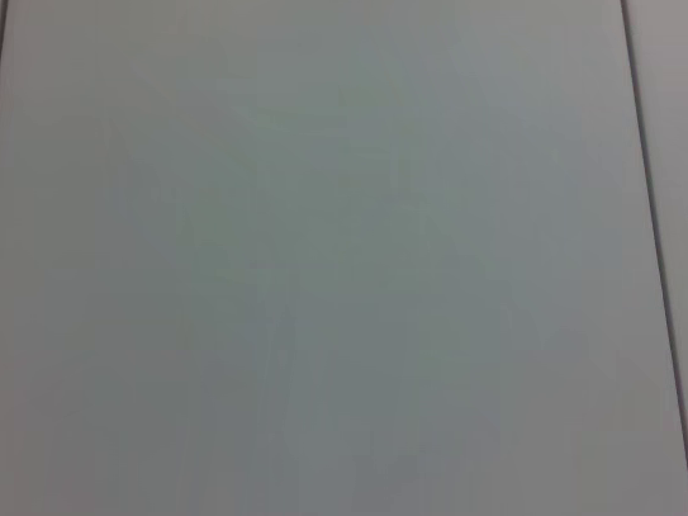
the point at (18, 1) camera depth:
458 mm.
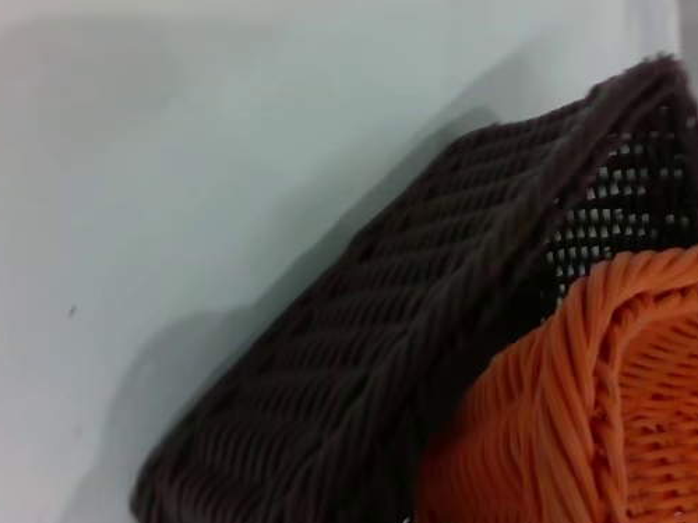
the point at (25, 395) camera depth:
234 mm.
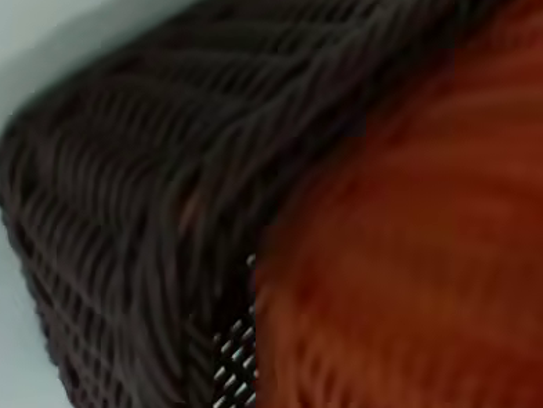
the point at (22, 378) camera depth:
306 mm.
